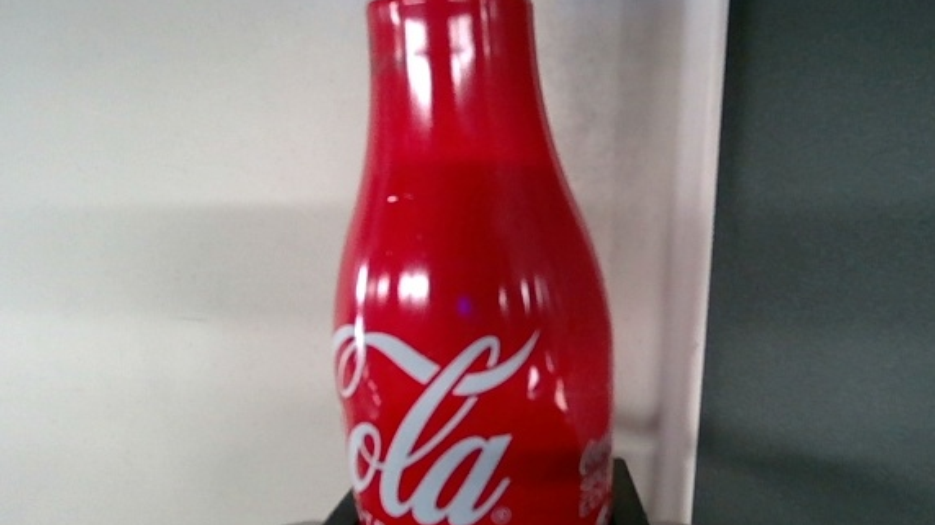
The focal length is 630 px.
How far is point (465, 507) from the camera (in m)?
0.102
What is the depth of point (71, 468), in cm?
20.3
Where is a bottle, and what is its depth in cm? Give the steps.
Location: (474, 321)
Edges: (340, 271), (597, 271)
Size in pixels = 597 - 340 = 257 px
True size ~ 4.2 cm
Depth = focal length * true size / size in pixels = 630 * 4.2 / 257 = 10.3 cm
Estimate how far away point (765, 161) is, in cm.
15.8
